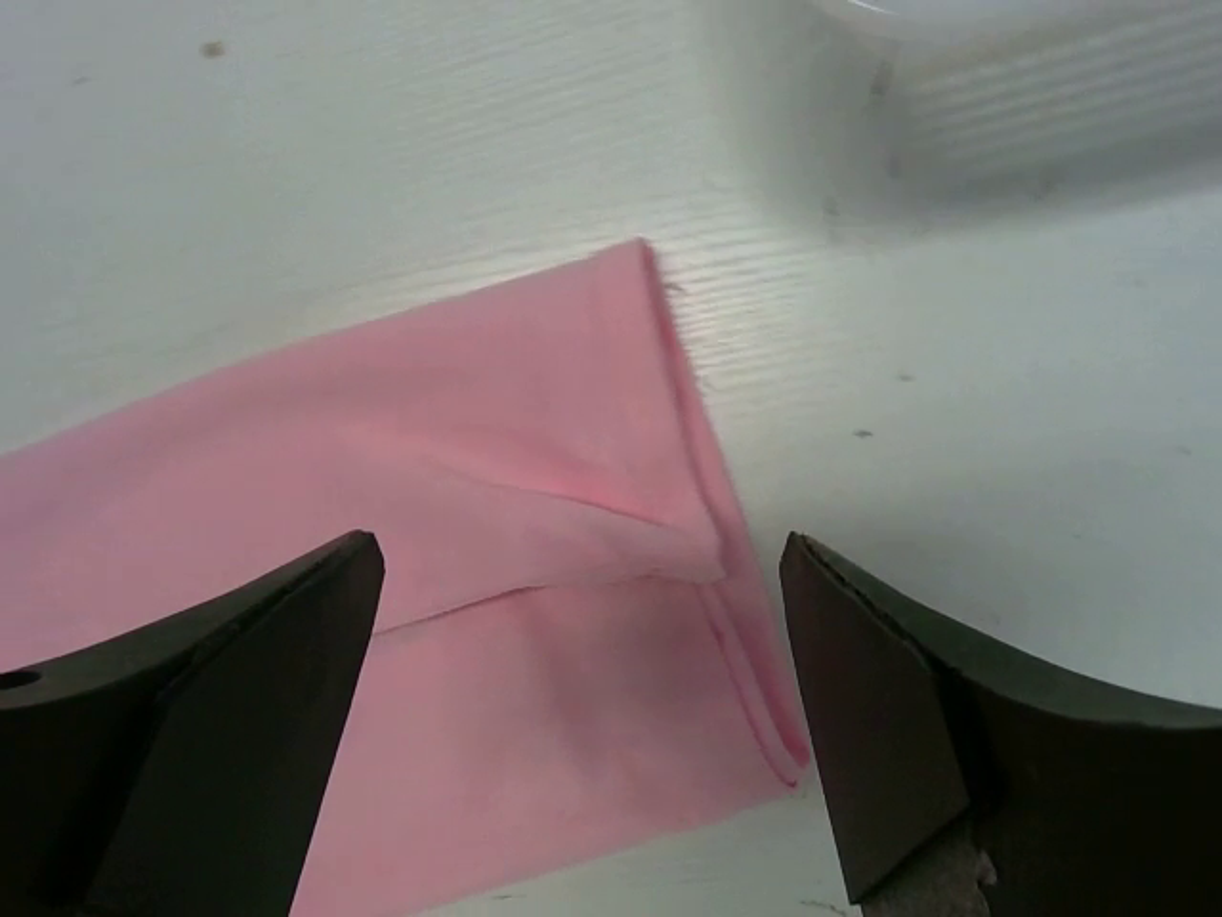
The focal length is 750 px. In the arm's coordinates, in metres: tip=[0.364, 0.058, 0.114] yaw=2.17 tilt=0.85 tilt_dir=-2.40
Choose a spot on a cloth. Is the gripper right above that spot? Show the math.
Cloth: at (575, 696)
Where the gripper would land: (642, 505)
Offset right in the picture ≈ -0.023 m
Offset up in the picture ≈ -0.067 m
Picture right, in the arm's axes = (cos(yaw), sin(yaw)) = (cos(2.17), sin(2.17)) = (-0.564, 0.826)
Picture up, in the arm's axes = (-sin(yaw), cos(yaw)) = (-0.826, -0.564)
Move = offset right × picture right + offset up × picture up = -0.023 × (-0.564, 0.826) + (-0.067) × (-0.826, -0.564) = (0.068, 0.019) m
Target = tip + move = (0.364, 0.058) + (0.068, 0.019) = (0.432, 0.077) m
Length of the move = √(0.068² + 0.019²) = 0.071 m
Lined up (within 0.02 m)? 0.071 ≥ 0.02, so no
